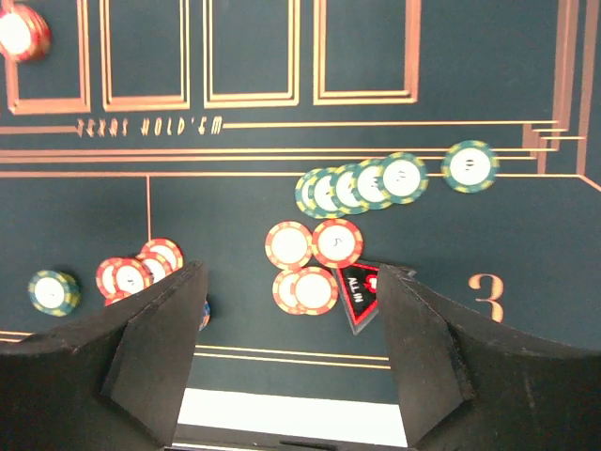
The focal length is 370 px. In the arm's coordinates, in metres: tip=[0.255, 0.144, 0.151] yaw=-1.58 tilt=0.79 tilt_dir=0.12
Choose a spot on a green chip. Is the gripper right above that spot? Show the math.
Green chip: at (470, 164)
Where the gripper would land: (319, 232)
Gap right in the picture ≈ 0.115 m
Gap up in the picture ≈ 0.053 m
Picture right, in the arm's axes = (cos(yaw), sin(yaw)) = (cos(-1.58), sin(-1.58)) = (-0.009, -1.000)
Picture up, in the arm's axes = (-sin(yaw), cos(yaw)) = (1.000, -0.009)
Move = gap right · picture right + gap up · picture up = 0.115 · (-0.009, -1.000) + 0.053 · (1.000, -0.009) = (0.052, -0.115) m
Target = tip + move = (0.255, 0.144) + (0.052, -0.115) = (0.307, 0.029) m
Length of the move = √(0.052² + (-0.115)²) = 0.126 m
Lined up (within 0.02 m)? 0.126 ≥ 0.02, so no
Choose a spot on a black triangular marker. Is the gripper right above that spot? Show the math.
Black triangular marker: at (358, 279)
Where the gripper would land: (319, 232)
Gap right in the picture ≈ 0.031 m
Gap up in the picture ≈ -0.038 m
Picture right, in the arm's axes = (cos(yaw), sin(yaw)) = (cos(-1.58), sin(-1.58)) = (-0.009, -1.000)
Picture up, in the arm's axes = (-sin(yaw), cos(yaw)) = (1.000, -0.009)
Move = gap right · picture right + gap up · picture up = 0.031 · (-0.009, -1.000) + (-0.038) · (1.000, -0.009) = (-0.038, -0.031) m
Target = tip + move = (0.255, 0.144) + (-0.038, -0.031) = (0.217, 0.113) m
Length of the move = √((-0.038)² + (-0.031)²) = 0.049 m
Lined up (within 0.02 m)? 0.049 ≥ 0.02, so no
